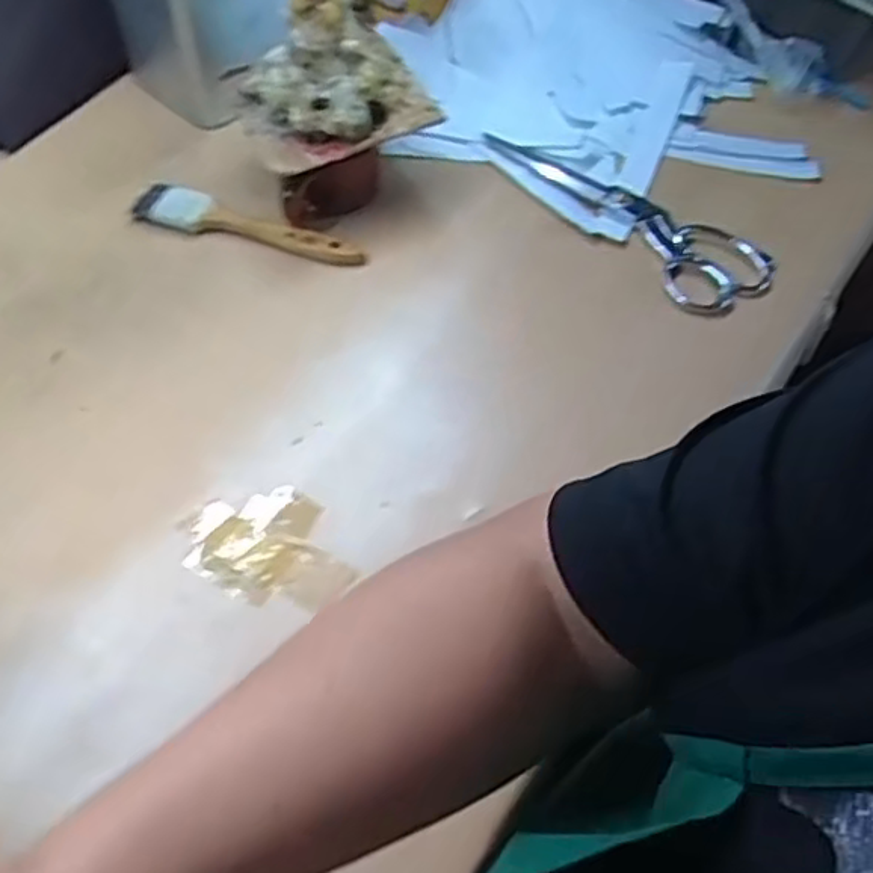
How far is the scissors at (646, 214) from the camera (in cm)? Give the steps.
Edge pixels: (483, 144), (776, 270)
True span across the view ≈ 23.8 cm
Apparent span = sqrt((776 - 483)^2 + (270 - 144)^2) = 319 px
Focal length ≈ 870 px
Depth = focal length * true span / apparent span = 870 * 23.8 / 319 = 64.9 cm
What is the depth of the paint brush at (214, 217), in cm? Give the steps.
Edge pixels: (138, 197), (368, 261)
True span across the view ≈ 17.3 cm
Apparent span = sqrt((368 - 138)^2 + (261 - 197)^2) = 239 px
Depth = focal length * true span / apparent span = 870 * 17.3 / 239 = 63.0 cm
